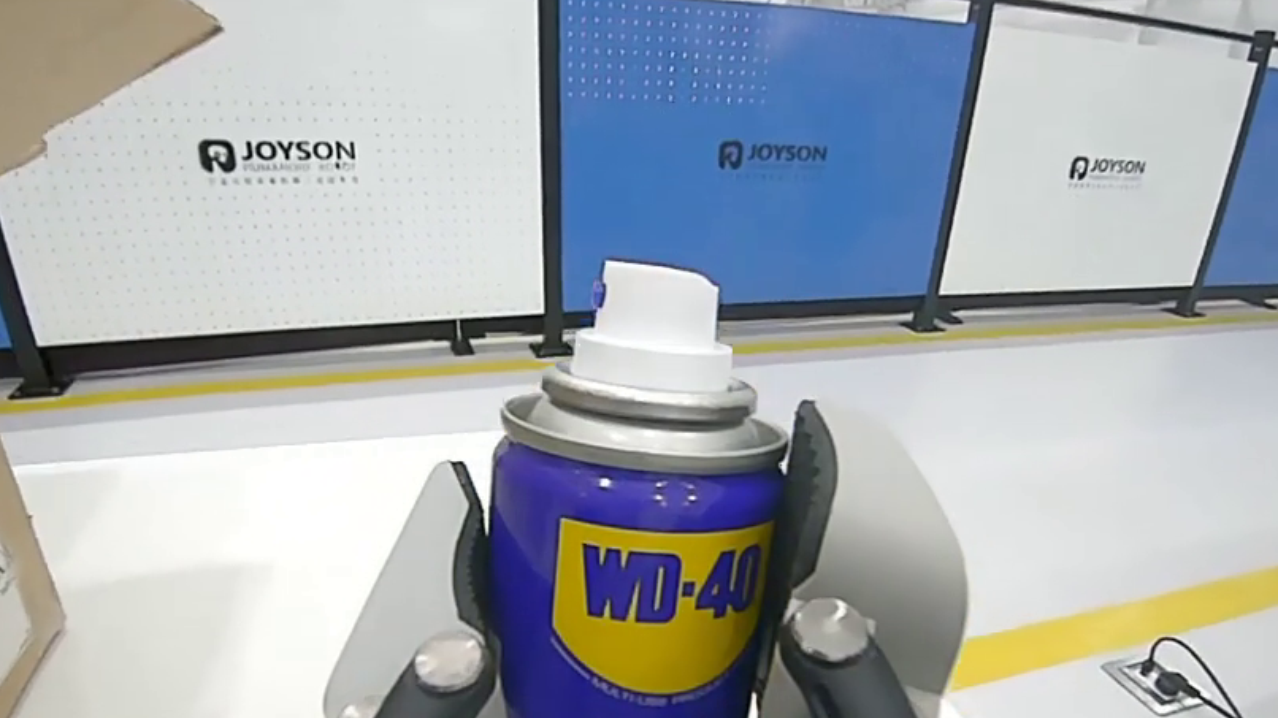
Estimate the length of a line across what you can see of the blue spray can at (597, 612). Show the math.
True size ≈ 3.6 cm
Edge pixels: (493, 597), (758, 636)
Size in the image = √((758 - 493)² + (636 - 597)²) = 268 px
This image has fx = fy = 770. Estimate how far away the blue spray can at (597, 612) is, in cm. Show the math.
Depth = focal length × true size / size in the image = 770 × 3.6 / 268 = 10.3 cm
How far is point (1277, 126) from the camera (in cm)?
292.1
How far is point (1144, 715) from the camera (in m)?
1.134
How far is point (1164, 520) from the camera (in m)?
1.630
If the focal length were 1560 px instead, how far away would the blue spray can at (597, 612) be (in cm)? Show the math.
Depth = focal length × true size / size in the image = 1560 × 3.6 / 268 = 21.0 cm
